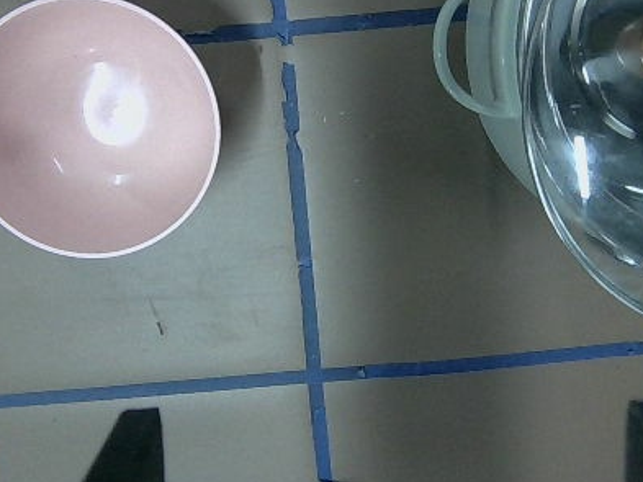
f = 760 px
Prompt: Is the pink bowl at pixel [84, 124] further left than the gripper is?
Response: yes

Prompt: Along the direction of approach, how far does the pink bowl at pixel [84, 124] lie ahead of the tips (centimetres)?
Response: Looking down the gripper's axis, the fingertips are behind the pink bowl at pixel [84, 124] by 32.7 centimetres.

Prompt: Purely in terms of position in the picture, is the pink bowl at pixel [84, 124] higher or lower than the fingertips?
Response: In the picture, the pink bowl at pixel [84, 124] appears higher than the fingertips.

